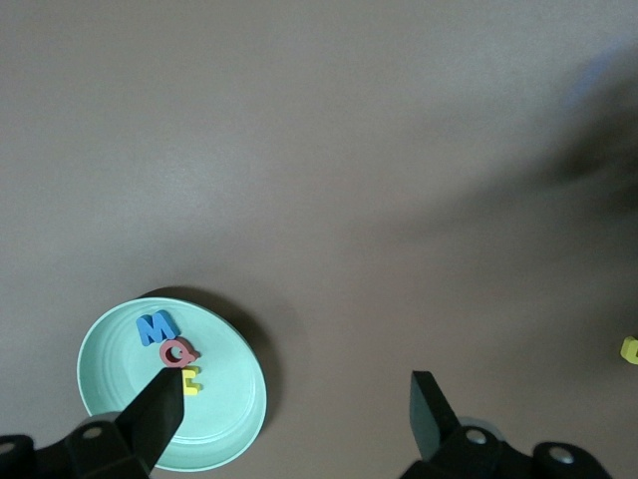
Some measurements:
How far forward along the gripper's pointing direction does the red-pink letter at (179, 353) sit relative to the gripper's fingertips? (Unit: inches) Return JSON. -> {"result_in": 9}
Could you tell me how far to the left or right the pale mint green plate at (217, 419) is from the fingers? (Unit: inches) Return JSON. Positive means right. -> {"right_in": -4}
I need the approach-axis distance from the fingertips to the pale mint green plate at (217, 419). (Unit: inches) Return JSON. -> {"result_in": 9}
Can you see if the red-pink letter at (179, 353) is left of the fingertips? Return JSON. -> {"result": true}
